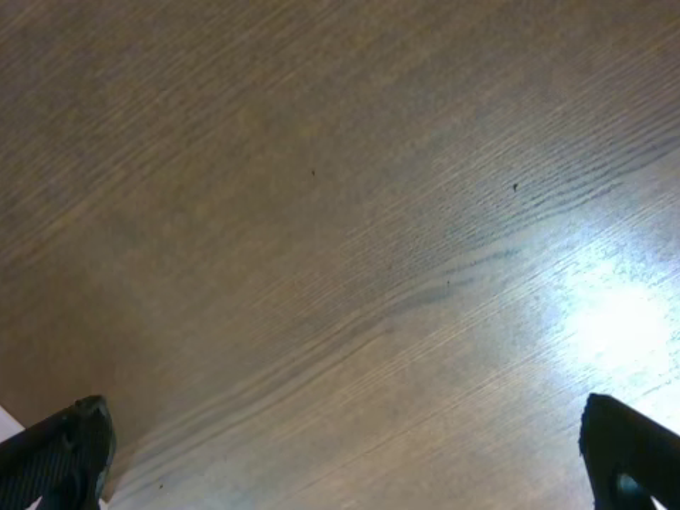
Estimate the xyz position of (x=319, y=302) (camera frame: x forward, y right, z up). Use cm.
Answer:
(30.2, -1.4, -3.1)

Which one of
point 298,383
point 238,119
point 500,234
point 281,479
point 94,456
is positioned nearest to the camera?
point 94,456

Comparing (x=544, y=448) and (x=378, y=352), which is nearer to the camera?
(x=378, y=352)

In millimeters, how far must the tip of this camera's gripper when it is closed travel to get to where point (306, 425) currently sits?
249

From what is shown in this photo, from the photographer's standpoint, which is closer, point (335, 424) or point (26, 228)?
point (26, 228)

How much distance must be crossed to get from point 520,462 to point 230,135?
31.3cm

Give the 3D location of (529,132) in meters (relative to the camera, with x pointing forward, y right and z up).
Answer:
(0.280, 0.115, 0.075)

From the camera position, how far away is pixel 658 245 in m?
0.304

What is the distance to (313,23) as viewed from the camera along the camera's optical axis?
256 millimetres

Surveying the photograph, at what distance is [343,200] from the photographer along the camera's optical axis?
0.933 feet

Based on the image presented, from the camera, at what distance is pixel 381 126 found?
0.274m

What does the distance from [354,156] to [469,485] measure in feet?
0.856

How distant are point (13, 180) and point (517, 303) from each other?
326mm

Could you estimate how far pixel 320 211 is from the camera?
285 mm

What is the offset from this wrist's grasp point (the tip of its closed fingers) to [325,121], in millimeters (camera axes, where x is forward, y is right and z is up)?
(176, -8, 114)

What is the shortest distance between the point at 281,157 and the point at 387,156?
0.064 m

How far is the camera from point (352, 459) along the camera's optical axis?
33.7 cm

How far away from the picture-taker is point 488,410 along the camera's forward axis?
0.332 m

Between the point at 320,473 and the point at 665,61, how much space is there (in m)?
0.353

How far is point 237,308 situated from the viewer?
0.984 feet

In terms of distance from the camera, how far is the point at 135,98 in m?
0.262

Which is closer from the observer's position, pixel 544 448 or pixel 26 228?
pixel 26 228

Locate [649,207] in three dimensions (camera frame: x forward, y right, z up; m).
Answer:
(0.297, 0.200, 0.031)

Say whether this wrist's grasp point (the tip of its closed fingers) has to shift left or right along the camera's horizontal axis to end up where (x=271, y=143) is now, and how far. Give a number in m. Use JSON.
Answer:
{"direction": "left", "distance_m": 0.040}

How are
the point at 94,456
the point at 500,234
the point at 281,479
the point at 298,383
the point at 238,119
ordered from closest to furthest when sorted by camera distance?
the point at 94,456, the point at 238,119, the point at 500,234, the point at 298,383, the point at 281,479

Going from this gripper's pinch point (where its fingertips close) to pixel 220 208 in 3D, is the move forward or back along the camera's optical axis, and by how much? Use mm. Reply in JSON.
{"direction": "forward", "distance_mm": 187}

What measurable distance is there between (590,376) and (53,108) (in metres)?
0.390
